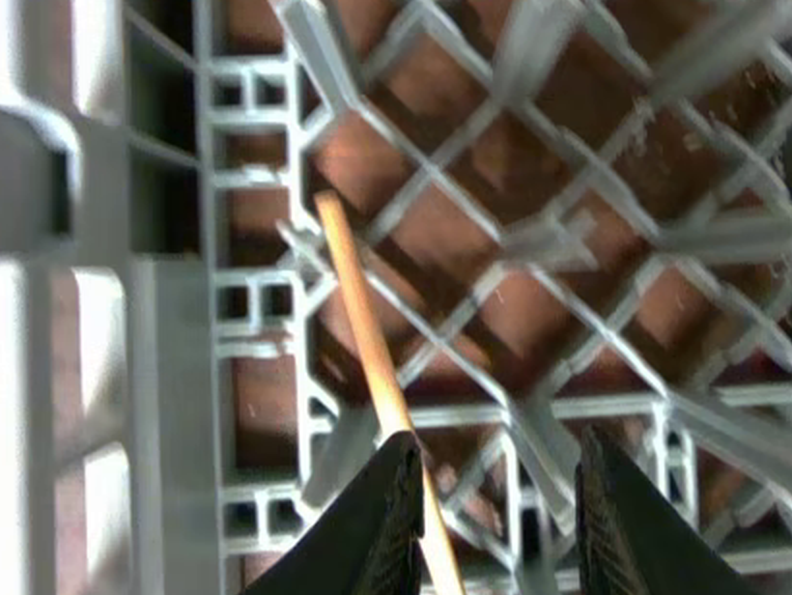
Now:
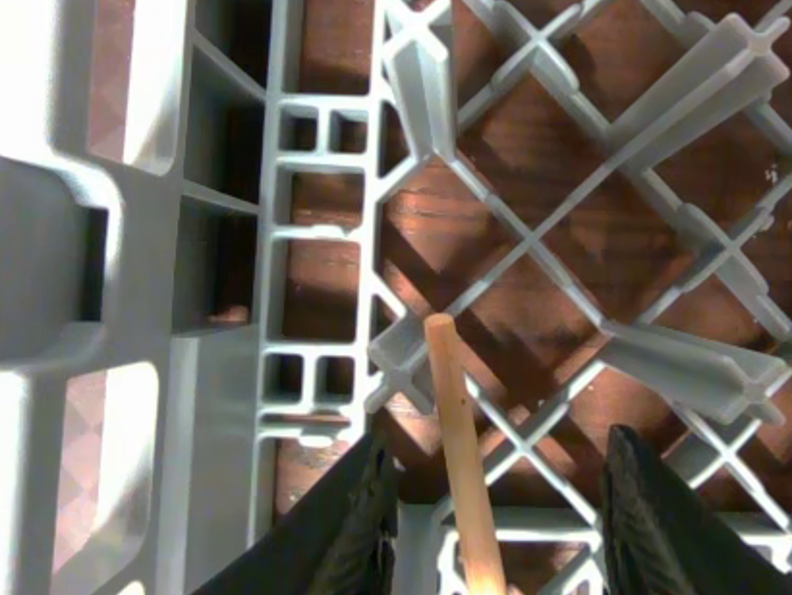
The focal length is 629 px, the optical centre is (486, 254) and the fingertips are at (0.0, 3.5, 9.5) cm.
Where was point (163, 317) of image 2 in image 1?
[122, 238]
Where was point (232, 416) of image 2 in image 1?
[191, 333]
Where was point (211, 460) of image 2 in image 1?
[175, 364]
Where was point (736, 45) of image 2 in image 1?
out of view
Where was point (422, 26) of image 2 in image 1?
out of view
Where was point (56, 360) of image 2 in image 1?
[43, 255]
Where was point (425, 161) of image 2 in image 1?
[341, 113]
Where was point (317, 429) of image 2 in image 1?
[266, 345]
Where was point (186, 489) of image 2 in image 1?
[155, 385]
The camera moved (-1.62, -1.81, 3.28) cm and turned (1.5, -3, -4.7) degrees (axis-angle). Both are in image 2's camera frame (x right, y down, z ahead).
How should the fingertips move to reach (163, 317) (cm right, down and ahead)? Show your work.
Same point in image 1: (122, 238)
Lens distortion: small
With the camera's turn undone = (122, 238) rotated by (-1.5, 3, 4.7) degrees = (167, 227)
Disparity in y = 227 - 317 = -90 px
Pixels from centre = 227 - 254 = -27 px
Depth = (focal length * move down - pixels from centre * move ahead) / disparity = (629 * (-1.81) - (-27) * 3.28) / (-90) = (-1138.49 - (-88.56)) / (-90) = -1049.93 / (-90) = 11.7 cm
Right of the camera = (x - centre x) * depth / focal length = (163 - 486) * 11.7 / 629 = -6.0 cm
Down from the camera = (y - centre y) * depth / focal length = (317 - 254) * 11.7 / 629 = 1.2 cm
Offset = (right, down, depth) - fingertips = (-6.0, 1.2, 11.7) - (0.0, 3.5, 9.5) = (-6.0, -2.3, 2.2) cm
Would closing now pinch that exact spot? no
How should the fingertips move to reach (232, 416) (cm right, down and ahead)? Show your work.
Same point in image 1: (191, 333)
Lens distortion: small
With the camera's turn undone = (191, 333) rotated by (-1.5, 3, 4.7) degrees = (223, 325)
Disparity in y = 325 - 416 = -91 px
Pixels from centre = 325 - 254 = 71 px
Depth = (focal length * move down - pixels from centre * move ahead) / disparity = (629 * (-1.81) - 71 * 3.28) / (-91) = (-1138.49 - 232.88) / (-91) = -1371.37 / (-91) = 15.1 cm
Right of the camera = (x - centre x) * depth / focal length = (232 - 486) * 15.1 / 629 = -6.1 cm
Down from the camera = (y - centre y) * depth / focal length = (416 - 254) * 15.1 / 629 = 3.9 cm
Offset = (right, down, depth) - fingertips = (-6.1, 3.9, 15.1) - (0.0, 3.5, 9.5) = (-6.1, 0.4, 5.6) cm
Would closing now pinch that exact spot? no
